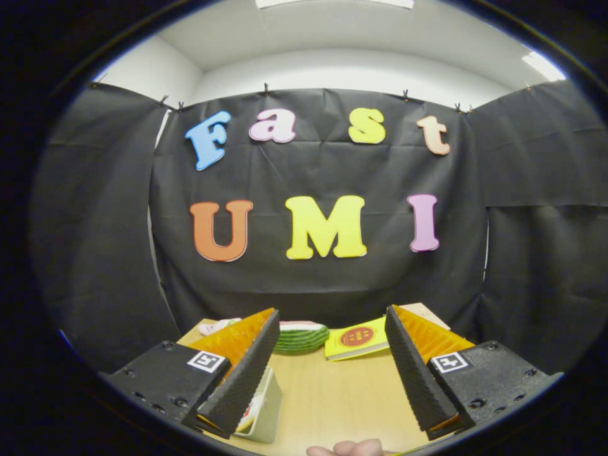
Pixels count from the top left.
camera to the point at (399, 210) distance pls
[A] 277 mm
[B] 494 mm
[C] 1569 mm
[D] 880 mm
D
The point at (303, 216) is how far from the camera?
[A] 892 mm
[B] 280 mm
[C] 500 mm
A
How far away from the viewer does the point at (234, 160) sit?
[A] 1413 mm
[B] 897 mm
B
